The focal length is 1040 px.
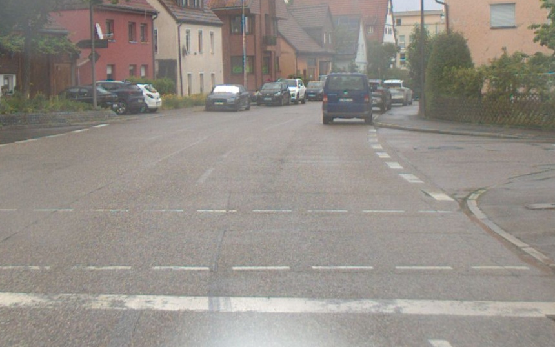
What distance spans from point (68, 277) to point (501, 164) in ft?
47.6

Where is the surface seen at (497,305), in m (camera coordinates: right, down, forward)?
(1.58, 0.90, 7.71)

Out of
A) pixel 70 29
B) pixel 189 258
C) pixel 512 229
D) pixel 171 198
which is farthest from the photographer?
pixel 70 29

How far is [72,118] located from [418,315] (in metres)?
32.4

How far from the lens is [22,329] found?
6875 millimetres

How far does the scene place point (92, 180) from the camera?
56.5 feet

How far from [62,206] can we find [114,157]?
32.5ft

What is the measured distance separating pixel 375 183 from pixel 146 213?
17.9ft

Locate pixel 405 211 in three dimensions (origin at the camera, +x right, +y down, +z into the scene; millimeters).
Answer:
(1604, 454, 13270)

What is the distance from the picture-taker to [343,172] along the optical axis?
19388 mm

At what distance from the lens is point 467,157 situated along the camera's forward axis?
77.3ft

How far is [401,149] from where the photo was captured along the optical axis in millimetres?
25874

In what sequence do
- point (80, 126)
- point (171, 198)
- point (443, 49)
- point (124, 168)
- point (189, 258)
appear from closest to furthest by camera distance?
point (189, 258) → point (171, 198) → point (124, 168) → point (80, 126) → point (443, 49)

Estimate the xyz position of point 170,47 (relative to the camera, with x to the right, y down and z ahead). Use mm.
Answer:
(-6889, -7701, 66338)

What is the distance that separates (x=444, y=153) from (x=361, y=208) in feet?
37.7

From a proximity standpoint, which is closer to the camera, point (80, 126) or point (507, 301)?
point (507, 301)

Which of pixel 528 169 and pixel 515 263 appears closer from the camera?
pixel 515 263

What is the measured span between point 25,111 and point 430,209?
25.8m

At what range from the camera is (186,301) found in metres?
7.69

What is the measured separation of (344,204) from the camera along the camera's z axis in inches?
552

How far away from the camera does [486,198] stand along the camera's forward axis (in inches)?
579

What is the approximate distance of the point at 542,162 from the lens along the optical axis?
74.0 ft

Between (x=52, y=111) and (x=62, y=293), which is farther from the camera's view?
(x=52, y=111)
